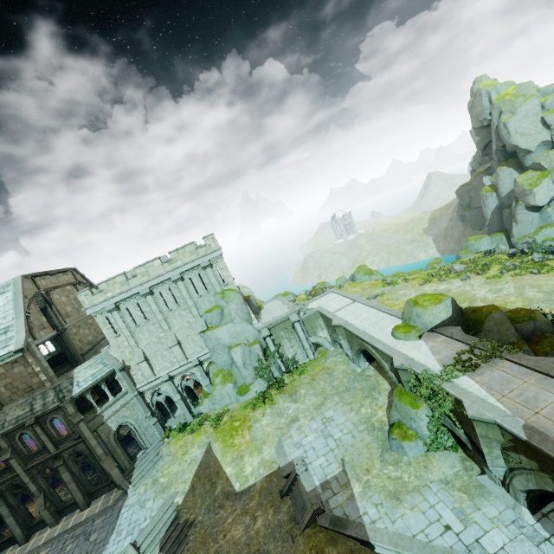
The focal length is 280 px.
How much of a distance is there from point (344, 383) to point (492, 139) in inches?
1731

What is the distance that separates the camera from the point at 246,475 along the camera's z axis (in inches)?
816

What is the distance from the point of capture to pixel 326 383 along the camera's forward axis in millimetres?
26047

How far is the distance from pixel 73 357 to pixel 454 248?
2781 inches

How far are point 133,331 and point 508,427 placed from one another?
28.5 m

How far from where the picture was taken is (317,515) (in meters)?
15.6

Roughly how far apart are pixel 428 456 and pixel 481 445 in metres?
4.50

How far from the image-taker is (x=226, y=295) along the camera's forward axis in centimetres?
2838

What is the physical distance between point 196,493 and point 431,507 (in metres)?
16.3

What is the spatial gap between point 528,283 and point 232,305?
29.5 m

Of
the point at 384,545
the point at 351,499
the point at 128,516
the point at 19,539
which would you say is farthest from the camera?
the point at 19,539

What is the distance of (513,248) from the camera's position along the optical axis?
36625 millimetres

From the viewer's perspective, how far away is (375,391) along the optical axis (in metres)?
22.6

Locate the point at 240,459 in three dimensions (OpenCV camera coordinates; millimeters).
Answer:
(-2899, 14359, 21828)

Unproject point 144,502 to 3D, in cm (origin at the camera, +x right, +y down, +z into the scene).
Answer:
(-1045, 1785, 2192)

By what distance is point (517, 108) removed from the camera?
112 ft

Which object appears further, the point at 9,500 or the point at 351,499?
the point at 9,500

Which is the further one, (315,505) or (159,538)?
(159,538)

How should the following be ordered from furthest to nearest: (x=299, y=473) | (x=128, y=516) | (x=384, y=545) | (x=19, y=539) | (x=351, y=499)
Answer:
(x=19, y=539)
(x=128, y=516)
(x=299, y=473)
(x=351, y=499)
(x=384, y=545)

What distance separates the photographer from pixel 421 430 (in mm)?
15953

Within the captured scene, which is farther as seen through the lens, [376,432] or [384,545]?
[376,432]

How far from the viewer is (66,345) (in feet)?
89.7

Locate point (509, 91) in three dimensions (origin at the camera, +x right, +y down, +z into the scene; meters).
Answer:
(30.02, -23.98, 35.78)
